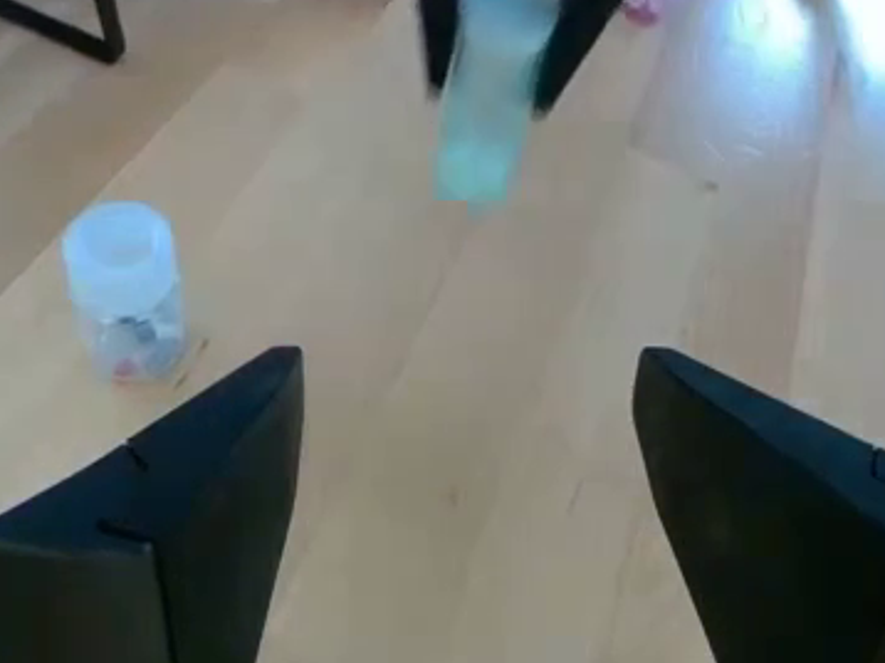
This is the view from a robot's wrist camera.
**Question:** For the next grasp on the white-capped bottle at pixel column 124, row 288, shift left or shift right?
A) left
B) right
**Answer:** A

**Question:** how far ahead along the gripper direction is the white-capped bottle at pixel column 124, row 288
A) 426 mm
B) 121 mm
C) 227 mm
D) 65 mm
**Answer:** B

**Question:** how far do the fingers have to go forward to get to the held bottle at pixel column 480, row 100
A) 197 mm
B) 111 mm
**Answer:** B

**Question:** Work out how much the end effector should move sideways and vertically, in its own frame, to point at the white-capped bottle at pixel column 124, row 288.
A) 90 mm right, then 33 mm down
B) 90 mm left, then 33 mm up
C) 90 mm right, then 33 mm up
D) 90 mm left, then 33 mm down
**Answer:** D

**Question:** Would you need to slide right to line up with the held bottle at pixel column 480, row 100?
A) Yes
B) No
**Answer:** A

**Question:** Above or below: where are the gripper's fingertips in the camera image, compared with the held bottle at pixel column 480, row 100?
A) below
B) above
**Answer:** A

